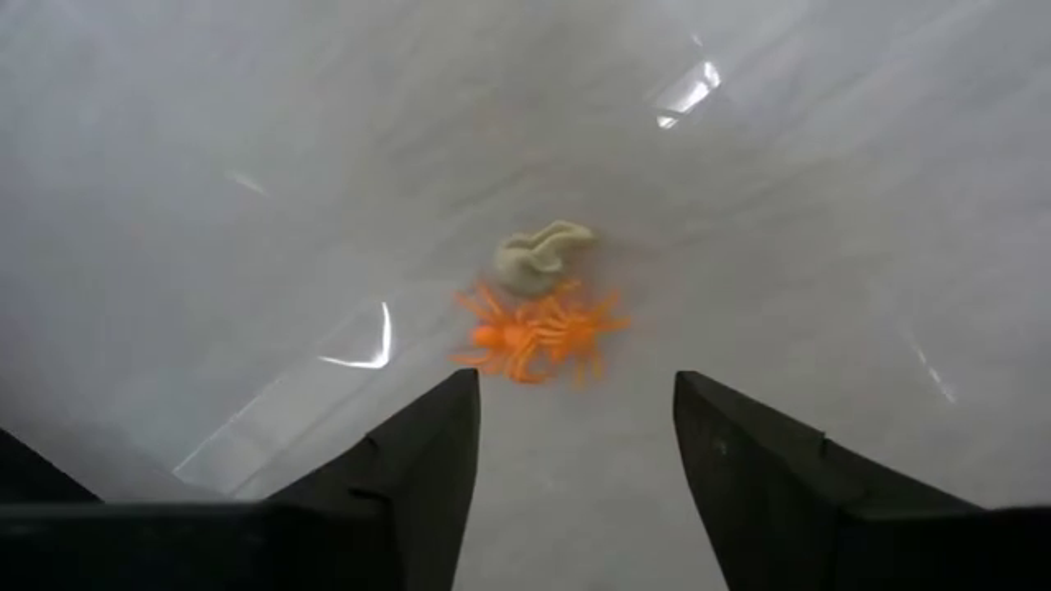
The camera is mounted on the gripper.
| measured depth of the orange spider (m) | 0.15 |
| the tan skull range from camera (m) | 0.14 |
